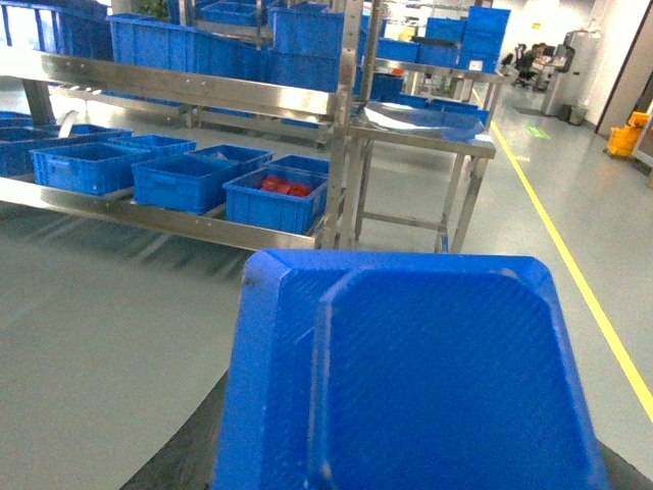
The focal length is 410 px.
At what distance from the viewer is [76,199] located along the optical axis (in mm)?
1738

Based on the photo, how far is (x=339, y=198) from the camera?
5.390 ft

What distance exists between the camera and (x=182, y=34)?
1405mm

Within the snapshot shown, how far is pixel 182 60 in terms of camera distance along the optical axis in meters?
1.442

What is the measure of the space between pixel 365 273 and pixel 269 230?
1591 millimetres

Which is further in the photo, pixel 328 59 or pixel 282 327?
pixel 328 59

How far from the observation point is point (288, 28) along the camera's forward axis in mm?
1741

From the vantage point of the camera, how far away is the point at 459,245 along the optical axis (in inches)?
66.35

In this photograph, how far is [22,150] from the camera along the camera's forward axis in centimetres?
180.9

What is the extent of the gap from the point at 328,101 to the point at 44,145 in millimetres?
1424

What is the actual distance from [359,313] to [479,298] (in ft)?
0.061

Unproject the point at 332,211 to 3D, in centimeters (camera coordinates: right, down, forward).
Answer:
(-1.4, -17.2, 167.8)

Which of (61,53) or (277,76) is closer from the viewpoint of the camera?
(61,53)

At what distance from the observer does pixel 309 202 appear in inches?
63.23

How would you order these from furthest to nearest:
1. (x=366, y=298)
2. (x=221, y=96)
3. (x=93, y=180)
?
(x=93, y=180), (x=221, y=96), (x=366, y=298)

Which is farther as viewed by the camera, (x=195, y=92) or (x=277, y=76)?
(x=277, y=76)

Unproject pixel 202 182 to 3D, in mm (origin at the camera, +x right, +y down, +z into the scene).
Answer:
(-551, -299, 1709)

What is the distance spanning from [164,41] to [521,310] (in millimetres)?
1677

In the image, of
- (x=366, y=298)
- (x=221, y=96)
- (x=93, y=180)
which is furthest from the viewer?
(x=93, y=180)

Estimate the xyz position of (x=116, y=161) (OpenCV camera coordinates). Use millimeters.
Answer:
(-968, -410, 1821)

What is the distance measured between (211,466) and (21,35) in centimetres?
195.5

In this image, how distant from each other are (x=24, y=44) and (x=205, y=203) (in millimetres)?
827

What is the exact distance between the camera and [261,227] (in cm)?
165.4
